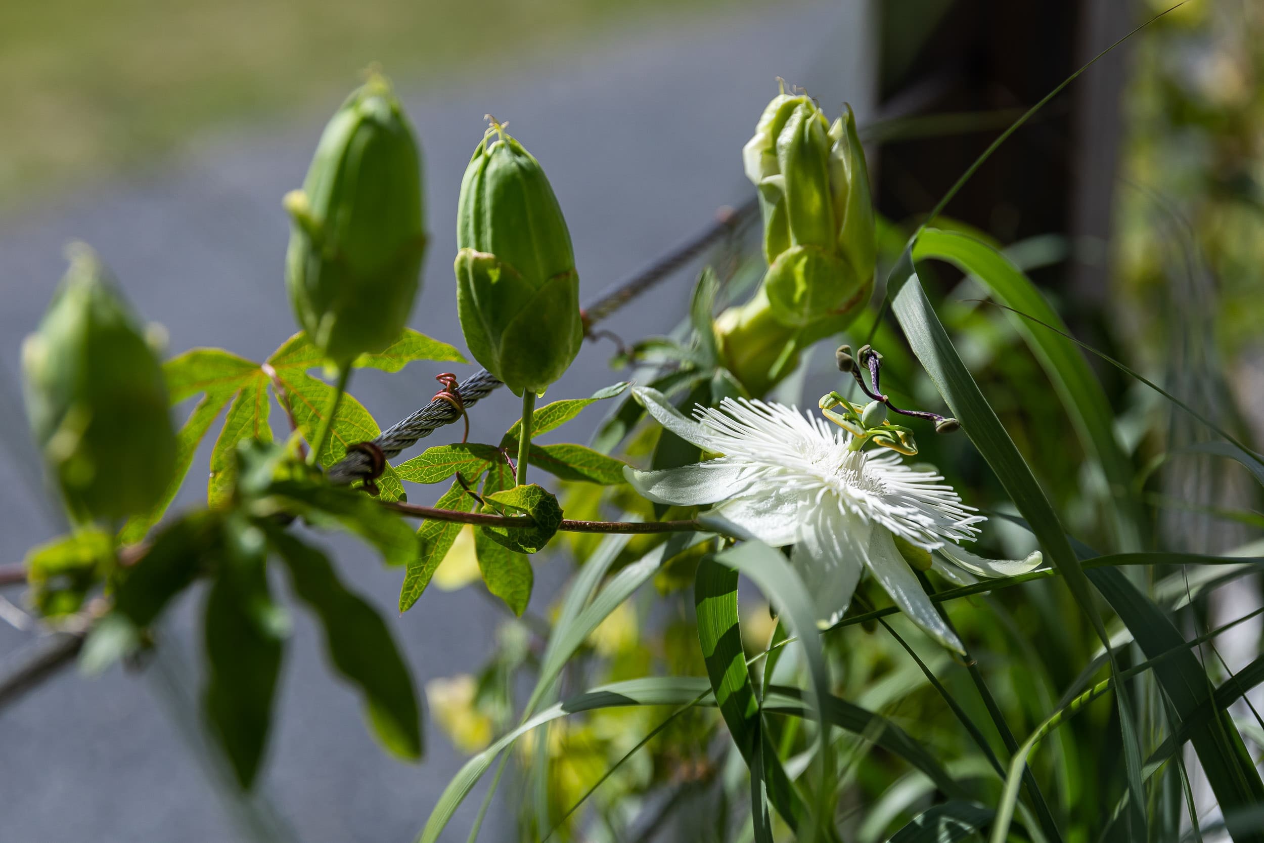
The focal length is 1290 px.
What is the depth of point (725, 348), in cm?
30.2
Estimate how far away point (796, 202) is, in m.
0.265
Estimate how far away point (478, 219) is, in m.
0.225
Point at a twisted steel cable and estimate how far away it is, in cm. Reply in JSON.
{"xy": [487, 382], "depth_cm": 26.7}
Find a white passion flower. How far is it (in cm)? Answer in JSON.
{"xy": [820, 502], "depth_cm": 24.5}
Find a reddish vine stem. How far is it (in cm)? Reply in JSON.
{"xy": [564, 523], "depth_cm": 23.2}
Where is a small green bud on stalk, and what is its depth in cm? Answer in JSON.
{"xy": [358, 228], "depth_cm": 18.9}
